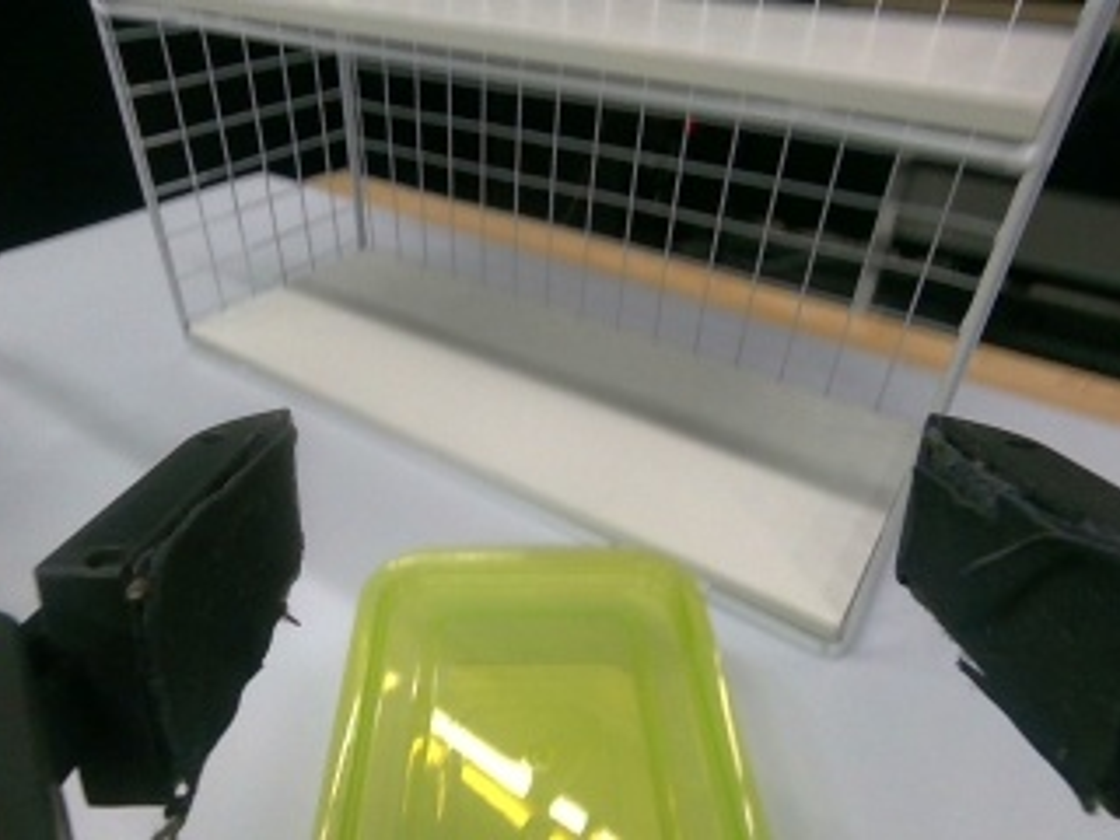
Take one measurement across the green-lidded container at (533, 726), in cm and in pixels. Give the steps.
Real size: about 11.1 cm
Edges: (344, 694), (726, 694)
Apparent size = 726 - 344 = 382 px
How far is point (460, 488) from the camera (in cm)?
36.8
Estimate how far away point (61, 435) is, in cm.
39.5
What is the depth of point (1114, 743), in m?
0.063
